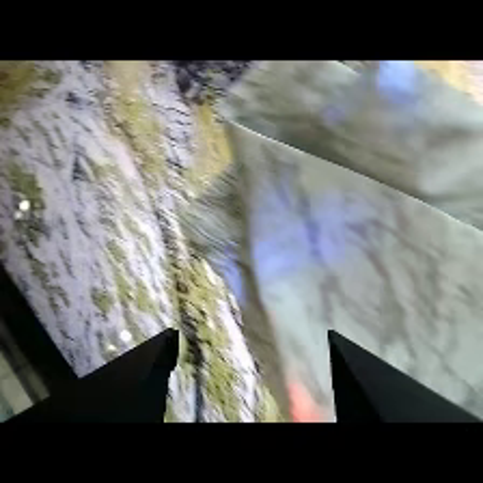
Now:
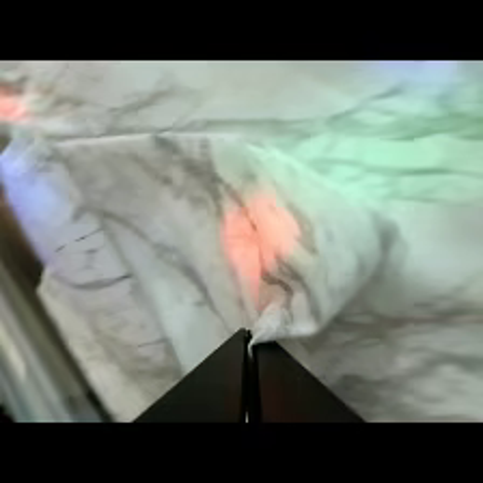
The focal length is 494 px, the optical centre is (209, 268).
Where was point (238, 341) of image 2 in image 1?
on the gripper
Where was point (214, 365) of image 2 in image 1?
on the gripper
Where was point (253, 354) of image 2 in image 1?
on the gripper
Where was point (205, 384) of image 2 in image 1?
on the gripper
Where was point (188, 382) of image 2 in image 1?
on the gripper
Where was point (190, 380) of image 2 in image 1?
on the gripper
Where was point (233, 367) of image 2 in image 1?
on the gripper
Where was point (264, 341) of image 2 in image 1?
on the gripper
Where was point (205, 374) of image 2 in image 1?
on the gripper
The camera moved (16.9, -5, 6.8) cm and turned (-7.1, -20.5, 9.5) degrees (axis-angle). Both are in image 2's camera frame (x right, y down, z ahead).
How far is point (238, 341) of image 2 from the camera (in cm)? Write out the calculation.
Match in image 1: it moves with the camera, so can't triangulate
Depth by eye ≈ 15.2 cm
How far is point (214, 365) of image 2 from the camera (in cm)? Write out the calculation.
Match in image 1: it moves with the camera, so can't triangulate
Depth by eye ≈ 13.2 cm
